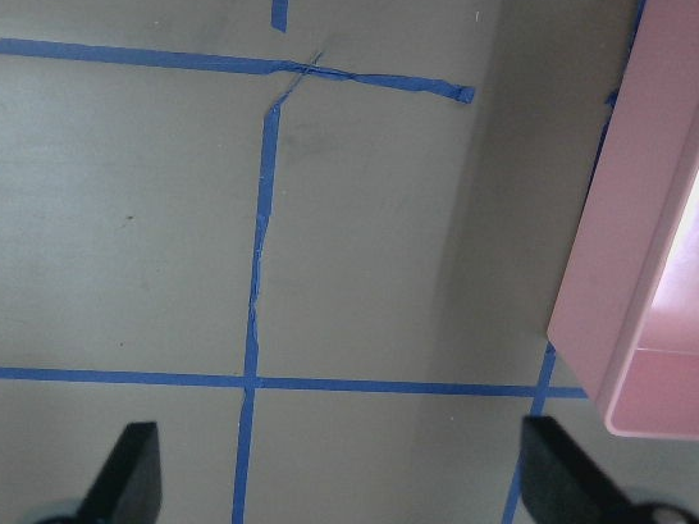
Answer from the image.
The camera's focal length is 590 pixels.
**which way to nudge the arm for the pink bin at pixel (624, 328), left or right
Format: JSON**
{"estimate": "right"}

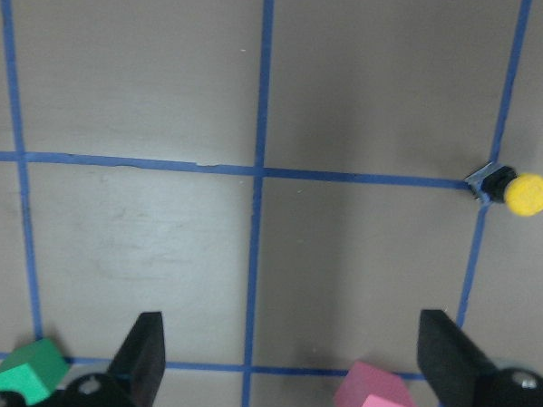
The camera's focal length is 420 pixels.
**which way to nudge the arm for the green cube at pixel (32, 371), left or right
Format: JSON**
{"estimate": "left"}

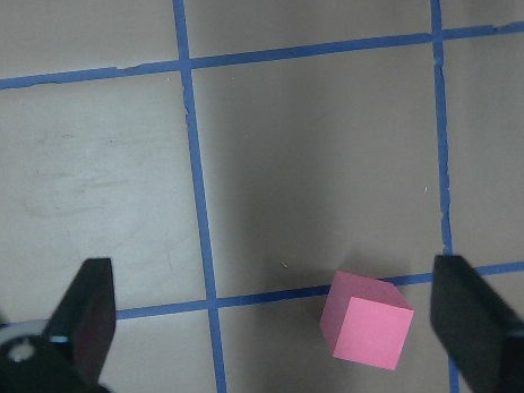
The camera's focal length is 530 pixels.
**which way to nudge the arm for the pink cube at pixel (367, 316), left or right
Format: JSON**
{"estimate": "right"}

